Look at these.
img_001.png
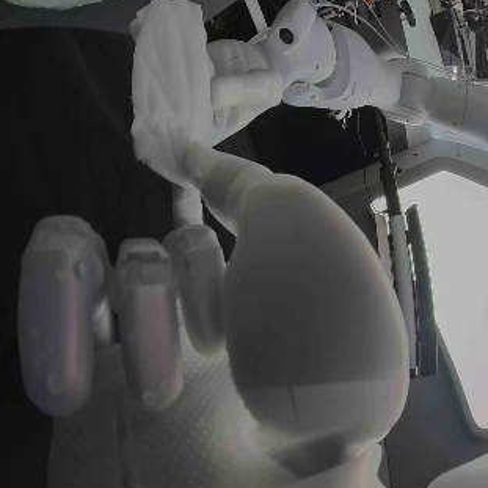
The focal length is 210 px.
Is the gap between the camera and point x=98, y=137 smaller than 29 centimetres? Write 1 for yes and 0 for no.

0

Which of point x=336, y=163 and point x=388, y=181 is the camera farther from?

Point x=336, y=163.

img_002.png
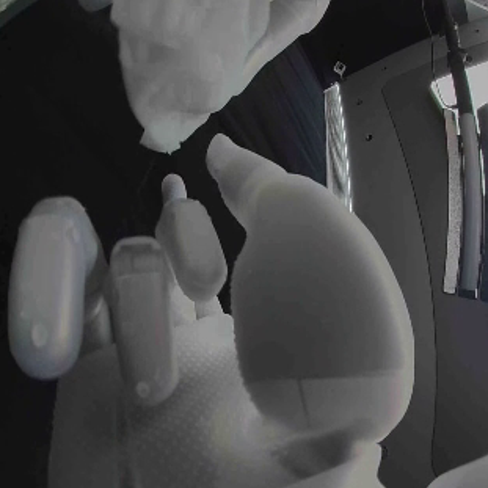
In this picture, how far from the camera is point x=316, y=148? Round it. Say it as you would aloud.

One hundred eighty-two centimetres.

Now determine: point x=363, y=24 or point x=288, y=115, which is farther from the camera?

Point x=363, y=24.

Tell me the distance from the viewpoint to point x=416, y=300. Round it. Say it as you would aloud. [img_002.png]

One hundred six centimetres.

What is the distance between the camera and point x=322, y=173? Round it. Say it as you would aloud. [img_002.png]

One hundred eighty-six centimetres.

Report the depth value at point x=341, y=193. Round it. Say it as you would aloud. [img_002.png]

One hundred seventy-four centimetres.

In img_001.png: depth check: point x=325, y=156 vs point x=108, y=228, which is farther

Point x=325, y=156.

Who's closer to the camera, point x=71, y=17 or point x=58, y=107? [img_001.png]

Point x=71, y=17.

